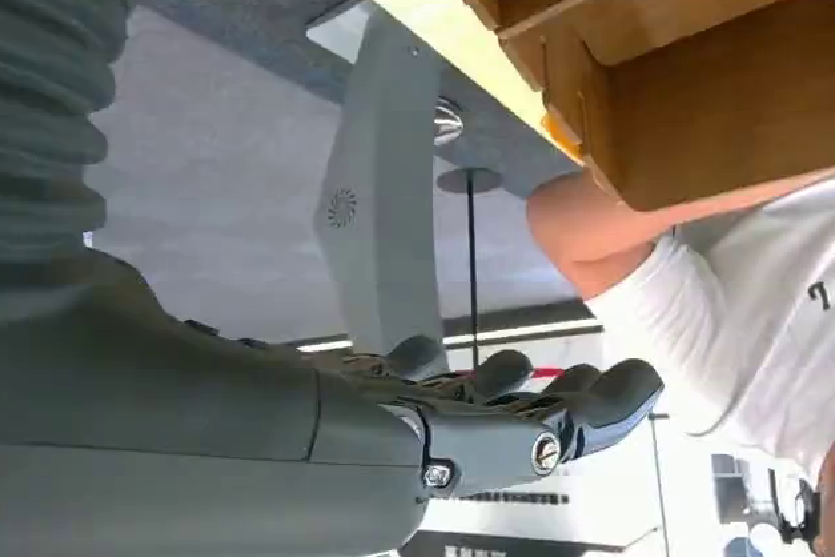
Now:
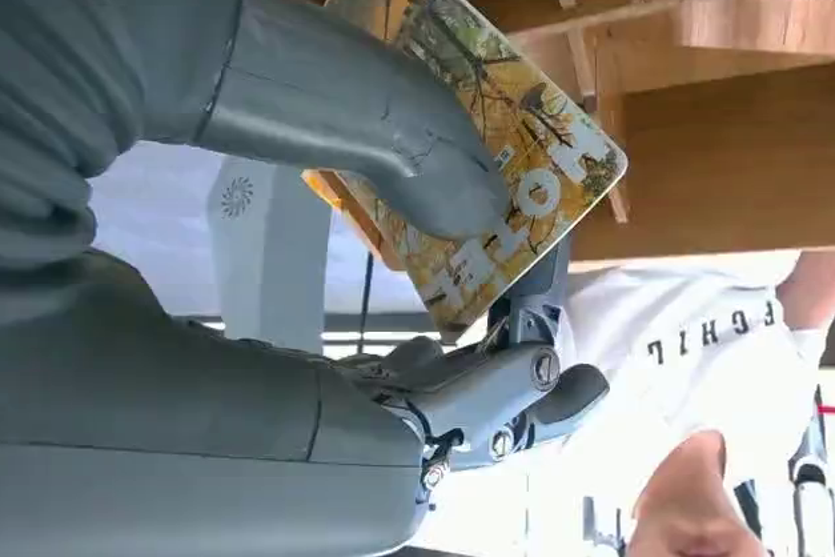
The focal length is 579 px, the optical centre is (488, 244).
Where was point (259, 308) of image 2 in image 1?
[378, 318]
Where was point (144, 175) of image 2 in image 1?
[250, 212]
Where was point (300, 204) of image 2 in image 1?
[401, 208]
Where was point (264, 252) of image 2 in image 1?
[375, 259]
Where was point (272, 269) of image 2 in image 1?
[385, 275]
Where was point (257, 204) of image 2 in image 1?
[362, 212]
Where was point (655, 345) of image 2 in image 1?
[817, 289]
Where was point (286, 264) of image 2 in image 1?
[398, 268]
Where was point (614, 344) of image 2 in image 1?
[768, 294]
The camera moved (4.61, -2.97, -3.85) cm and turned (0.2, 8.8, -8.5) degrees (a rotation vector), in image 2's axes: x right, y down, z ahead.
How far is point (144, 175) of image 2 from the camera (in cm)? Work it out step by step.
In image 1: (250, 212)
Lens distortion: small
Without the rotation = (250, 212) rotated by (-0.2, -8.8, 8.5) degrees = (147, 167)
Shift in y = 167 − 175 = -8 px, too small to triangulate
Depth ≈ 259.6 cm
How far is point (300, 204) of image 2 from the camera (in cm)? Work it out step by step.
In image 1: (401, 208)
Lens distortion: small
Without the rotation = (401, 208) rotated by (-0.2, -8.8, 8.5) degrees = (314, 189)
Shift in y = 189 − 204 = -15 px
Pixels from centre = 189 − 244 = -55 px
Depth = (focal length × move down − pixels from centre × move ahead) ÷ shift = (579 × (-2.97) − (-55) × (-3.85)) ÷ (-15) = (-1719.63 − 211.75) ÷ (-15) = -1931.38 ÷ (-15) = 128.8 cm
